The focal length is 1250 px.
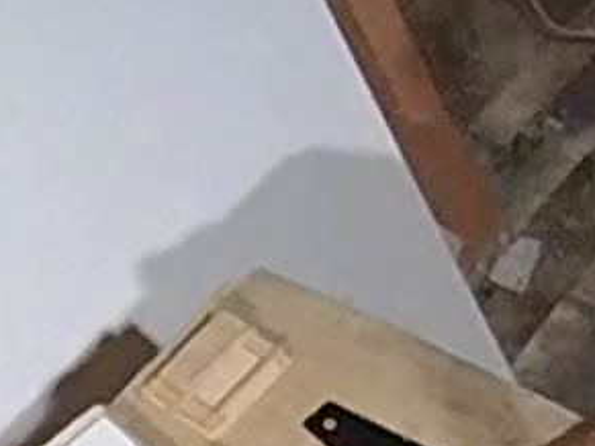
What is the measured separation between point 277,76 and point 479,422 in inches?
27.40

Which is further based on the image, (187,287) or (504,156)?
(504,156)

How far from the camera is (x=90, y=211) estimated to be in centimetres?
139.6

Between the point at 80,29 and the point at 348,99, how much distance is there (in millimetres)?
327

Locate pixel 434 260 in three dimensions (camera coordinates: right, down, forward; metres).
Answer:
(0.175, 0.048, 1.603)

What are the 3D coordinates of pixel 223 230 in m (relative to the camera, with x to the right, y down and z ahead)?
(-0.081, 0.007, 1.471)

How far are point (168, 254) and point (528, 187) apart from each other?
84.2 centimetres

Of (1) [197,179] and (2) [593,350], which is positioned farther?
(2) [593,350]

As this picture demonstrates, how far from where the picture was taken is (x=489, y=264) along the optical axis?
1.951 metres

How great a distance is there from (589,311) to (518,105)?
0.424 meters

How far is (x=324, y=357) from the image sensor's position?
3.054 ft

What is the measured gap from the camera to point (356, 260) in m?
1.546

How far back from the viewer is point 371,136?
1547 millimetres

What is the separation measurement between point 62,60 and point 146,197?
174 mm

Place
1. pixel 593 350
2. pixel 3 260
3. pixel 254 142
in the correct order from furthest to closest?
pixel 593 350, pixel 254 142, pixel 3 260

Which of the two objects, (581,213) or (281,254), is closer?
(281,254)

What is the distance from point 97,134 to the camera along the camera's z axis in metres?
1.404

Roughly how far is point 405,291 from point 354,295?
0.231 ft

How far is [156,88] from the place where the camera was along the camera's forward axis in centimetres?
143.3

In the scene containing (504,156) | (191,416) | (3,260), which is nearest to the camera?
(191,416)

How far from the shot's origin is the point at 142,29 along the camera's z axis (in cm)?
142.3

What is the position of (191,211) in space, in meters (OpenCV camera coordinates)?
(-0.117, -0.014, 1.450)

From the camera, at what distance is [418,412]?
0.899 m
